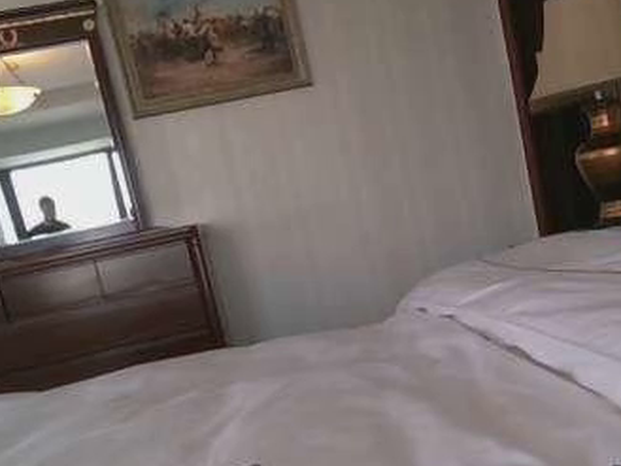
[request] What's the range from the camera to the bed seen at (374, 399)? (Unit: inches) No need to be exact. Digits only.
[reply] 31
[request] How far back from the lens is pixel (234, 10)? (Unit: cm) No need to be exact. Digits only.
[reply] 343
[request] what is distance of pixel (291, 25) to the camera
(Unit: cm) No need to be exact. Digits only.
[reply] 345
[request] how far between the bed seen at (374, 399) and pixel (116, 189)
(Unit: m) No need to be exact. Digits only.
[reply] 2.75
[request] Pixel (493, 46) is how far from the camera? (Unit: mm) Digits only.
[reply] 3521
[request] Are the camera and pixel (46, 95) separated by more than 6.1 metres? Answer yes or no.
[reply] no
